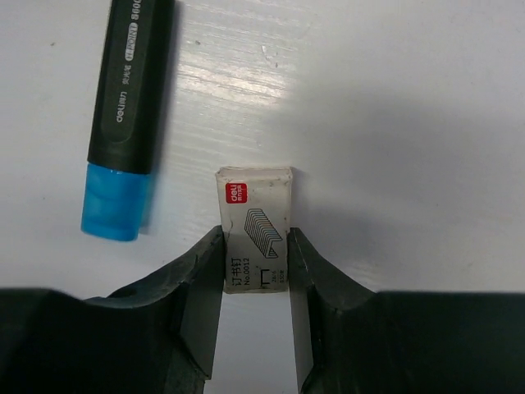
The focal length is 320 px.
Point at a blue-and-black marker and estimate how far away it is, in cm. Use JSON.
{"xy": [131, 98], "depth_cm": 12.8}
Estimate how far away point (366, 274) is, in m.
0.151
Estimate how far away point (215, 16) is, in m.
0.130
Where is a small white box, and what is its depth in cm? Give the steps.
Position in the image: (255, 230)
Opposite edges: (254, 169), (254, 291)
Size in the image = 291 - 169 = 122 px
Physical size ≈ 5.2 cm
Depth = focal length * physical size / size in the image = 320 * 5.2 / 122 = 13.6 cm
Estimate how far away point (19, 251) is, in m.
0.163
